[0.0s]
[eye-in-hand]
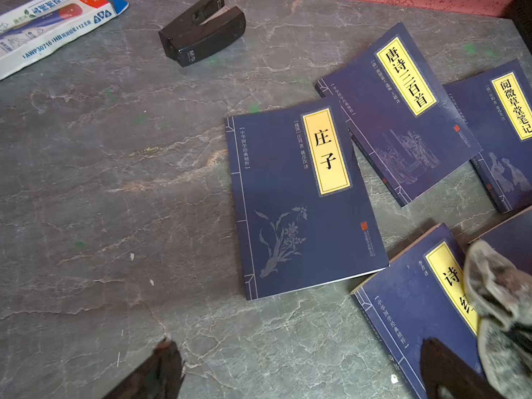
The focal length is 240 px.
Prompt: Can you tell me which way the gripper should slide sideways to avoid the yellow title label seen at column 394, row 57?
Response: left

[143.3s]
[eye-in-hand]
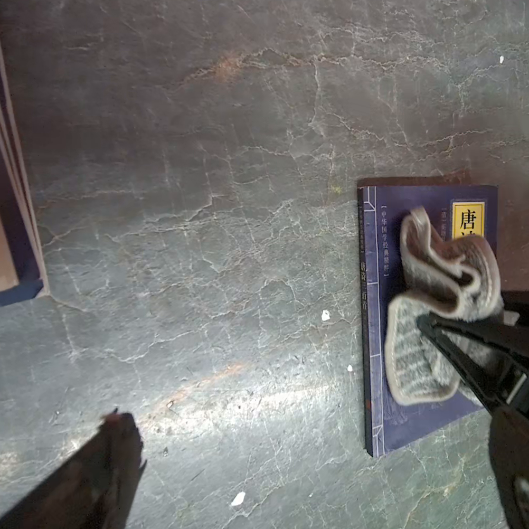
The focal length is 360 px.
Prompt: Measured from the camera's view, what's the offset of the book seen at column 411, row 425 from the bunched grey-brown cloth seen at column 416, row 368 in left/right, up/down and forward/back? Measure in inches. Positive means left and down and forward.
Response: +0.1, +1.7, +0.1

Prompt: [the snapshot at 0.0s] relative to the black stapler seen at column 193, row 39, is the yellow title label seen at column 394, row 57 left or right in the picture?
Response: right

